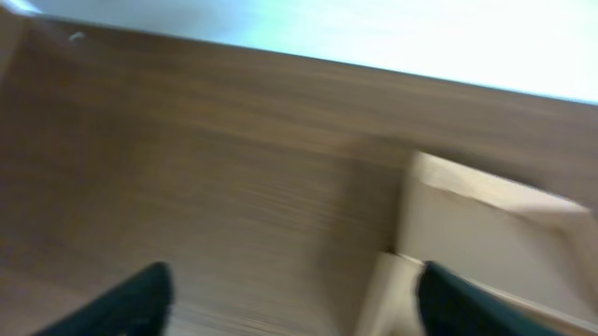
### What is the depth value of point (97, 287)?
43.1 centimeters

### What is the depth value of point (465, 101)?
44.3 centimeters

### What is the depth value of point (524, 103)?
43.3 centimeters

